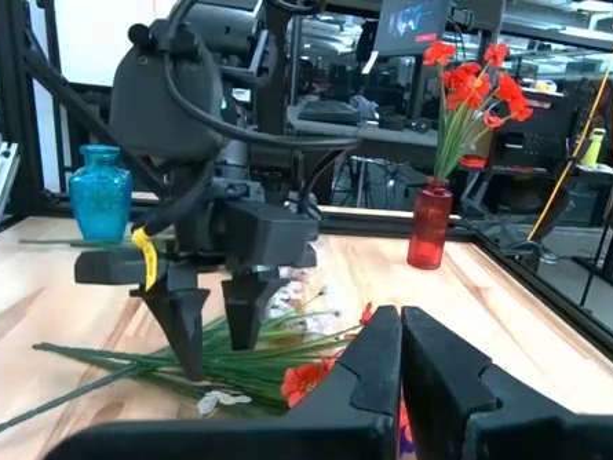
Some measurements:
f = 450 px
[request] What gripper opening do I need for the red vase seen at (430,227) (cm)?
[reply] Best guess: 5 cm.
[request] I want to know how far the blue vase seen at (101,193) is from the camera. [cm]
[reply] Its depth is about 57 cm.
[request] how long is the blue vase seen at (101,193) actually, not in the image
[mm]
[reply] Somewhere around 125 mm.
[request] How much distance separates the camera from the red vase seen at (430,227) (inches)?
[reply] It's 25 in away.
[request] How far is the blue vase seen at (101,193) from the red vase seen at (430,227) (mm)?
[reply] That's roughly 441 mm.
